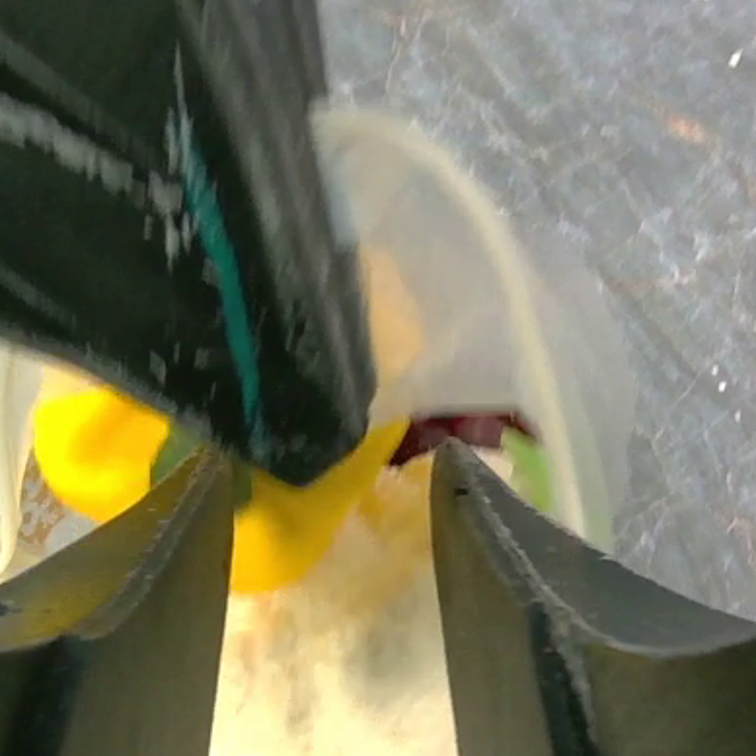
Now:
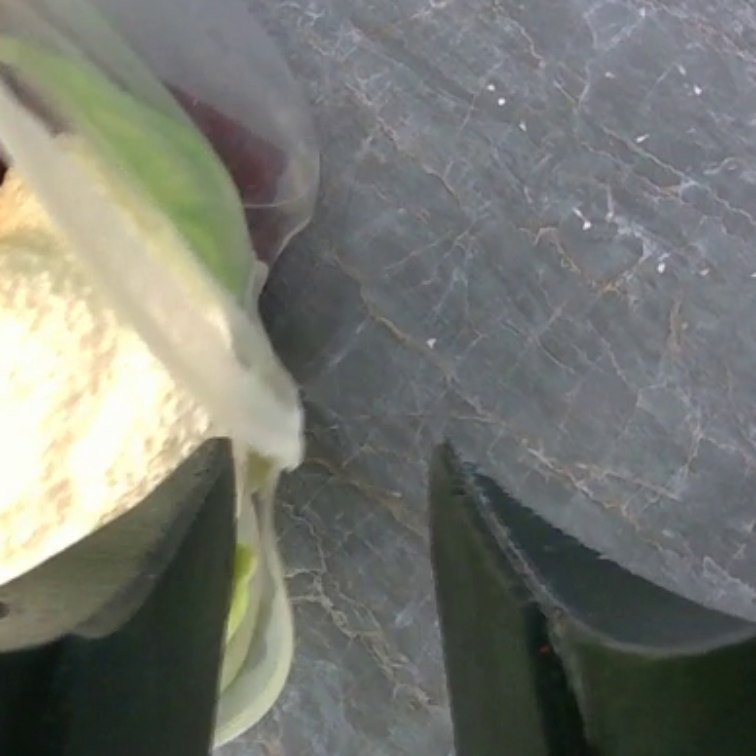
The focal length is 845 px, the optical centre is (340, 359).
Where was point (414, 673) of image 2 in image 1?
out of view
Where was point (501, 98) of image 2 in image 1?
[722, 383]
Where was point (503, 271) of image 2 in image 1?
[690, 550]
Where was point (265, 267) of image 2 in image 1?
hidden
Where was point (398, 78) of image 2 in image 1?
[630, 336]
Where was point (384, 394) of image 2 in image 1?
hidden
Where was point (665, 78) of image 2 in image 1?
out of view
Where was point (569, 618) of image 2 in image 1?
on the gripper
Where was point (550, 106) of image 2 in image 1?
out of view
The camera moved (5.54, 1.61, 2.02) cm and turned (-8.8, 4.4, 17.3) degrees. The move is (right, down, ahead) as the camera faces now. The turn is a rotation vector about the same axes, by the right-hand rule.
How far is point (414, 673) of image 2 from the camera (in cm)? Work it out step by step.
Same point in image 1: out of view, so can't triangulate
Depth ≈ 27.4 cm
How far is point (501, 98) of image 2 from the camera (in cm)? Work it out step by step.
Same point in image 1: (722, 383)
Lens distortion: small
With the camera's turn undone = (722, 383) rotated by (8.8, -4.4, -17.3) degrees = (624, 152)
Shift in x = 624 - 501 = 123 px
Pixels from centre = 624 - 340 = 284 px
Depth = (focal length × move right - pixels from centre × move ahead) / shift = (845 × 5.54 - 284 × 2.02) / 123 = (4681.3 - 573.68) / 123 = 4107.62 / 123 = 33.4 cm
